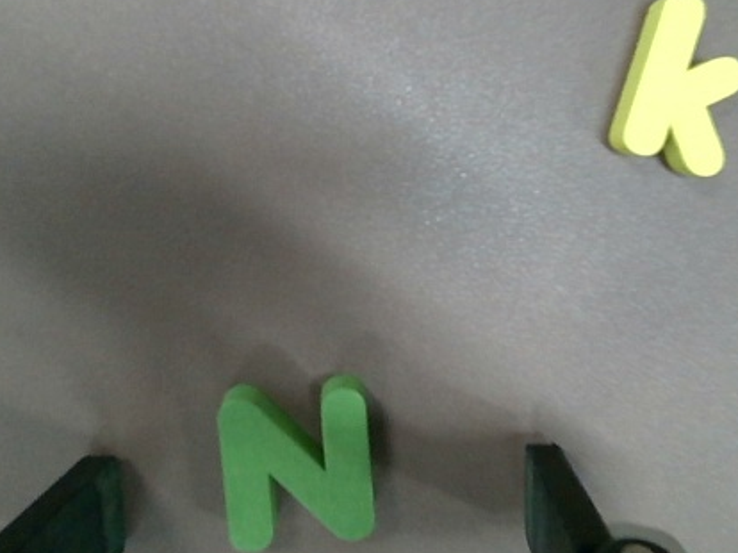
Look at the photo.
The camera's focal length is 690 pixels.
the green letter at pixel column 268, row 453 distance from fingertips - 3.3 centimetres
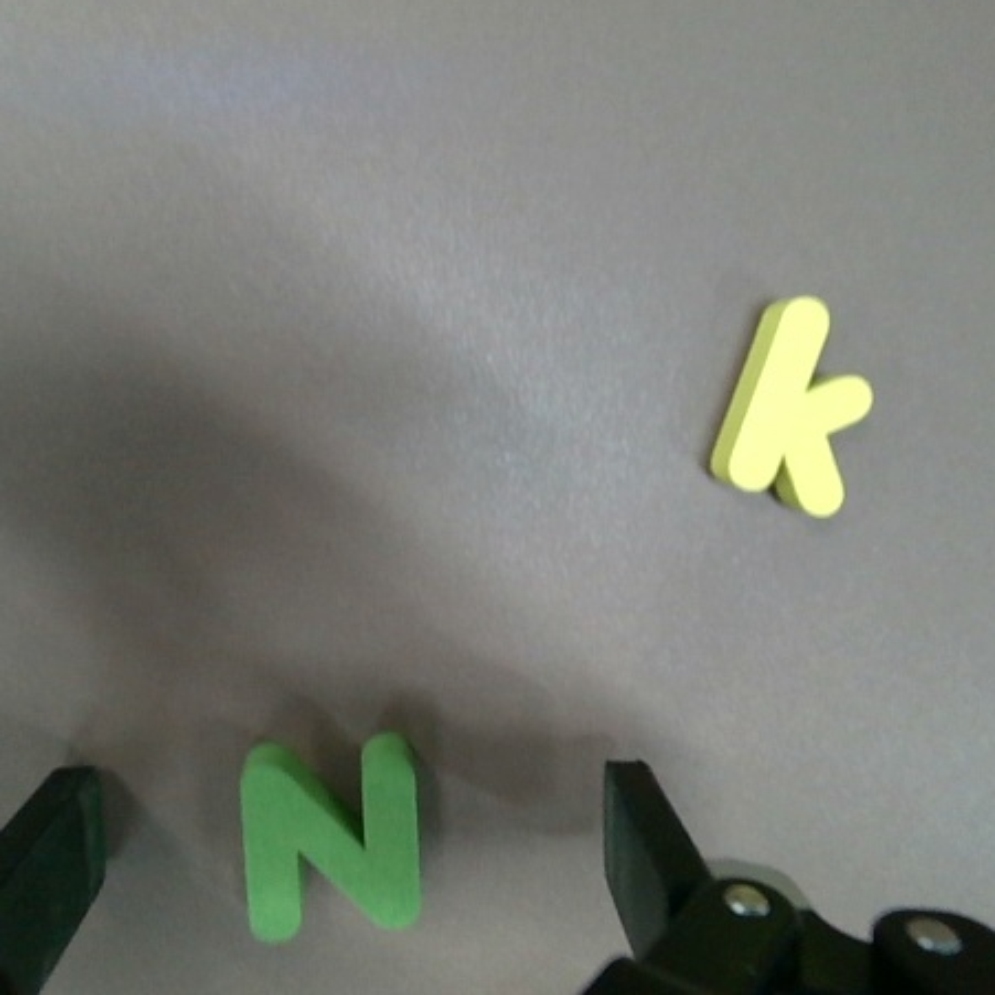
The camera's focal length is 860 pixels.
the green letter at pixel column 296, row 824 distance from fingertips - 2.4 centimetres
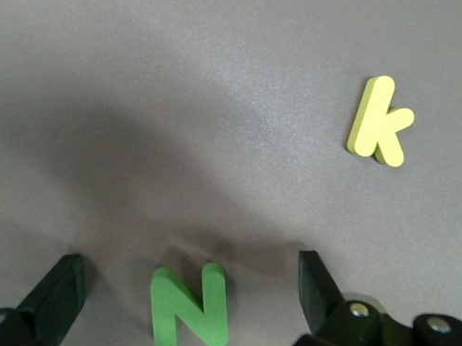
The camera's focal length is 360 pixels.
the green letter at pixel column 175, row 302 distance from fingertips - 2.6 centimetres
